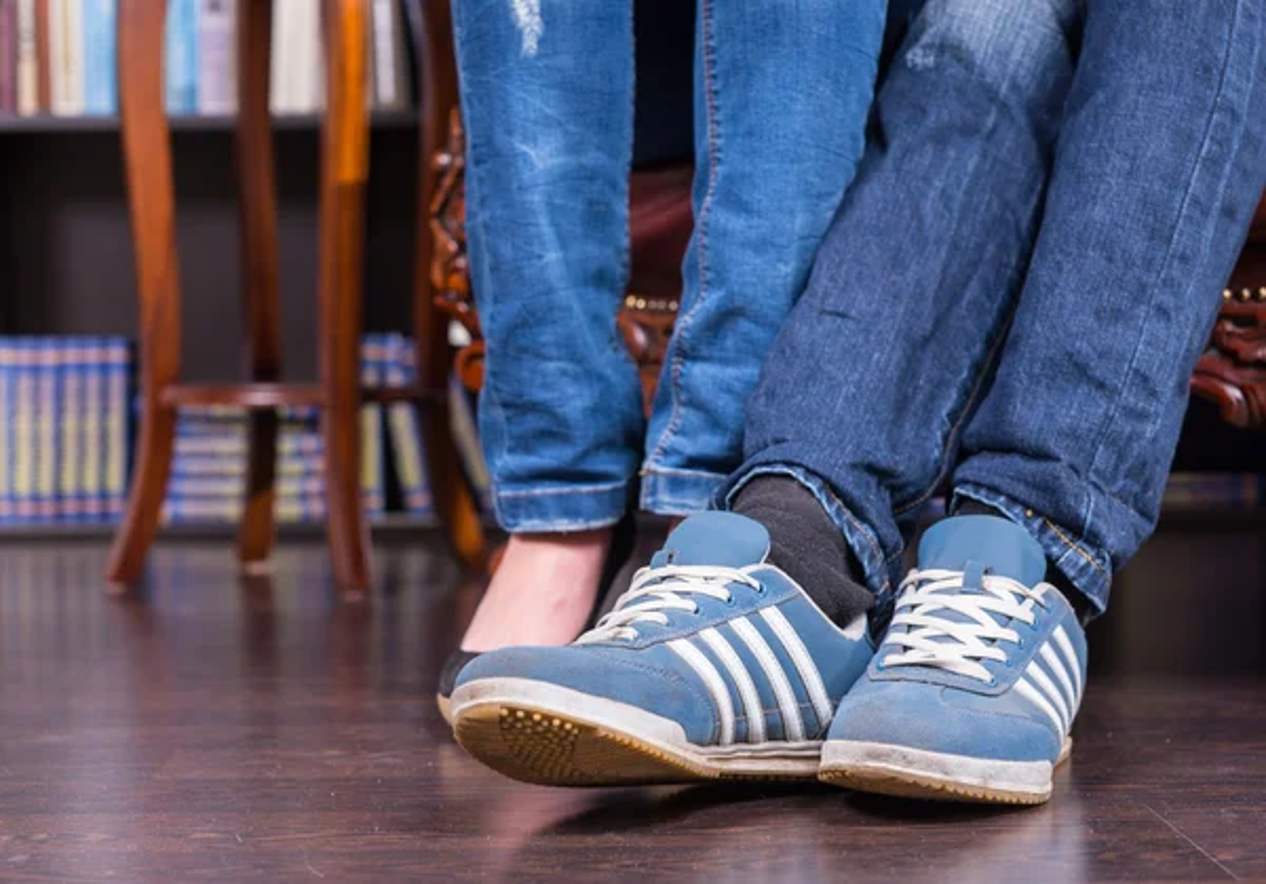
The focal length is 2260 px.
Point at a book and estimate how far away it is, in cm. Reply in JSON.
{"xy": [408, 433], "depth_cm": 302.4}
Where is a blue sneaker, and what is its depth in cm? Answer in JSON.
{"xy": [672, 678], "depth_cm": 116.2}
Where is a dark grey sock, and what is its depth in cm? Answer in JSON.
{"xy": [807, 545], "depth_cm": 123.6}
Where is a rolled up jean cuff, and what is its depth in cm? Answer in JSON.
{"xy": [842, 522], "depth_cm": 125.9}
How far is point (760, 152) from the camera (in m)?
1.321
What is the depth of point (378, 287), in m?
3.387
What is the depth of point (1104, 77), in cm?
131.0
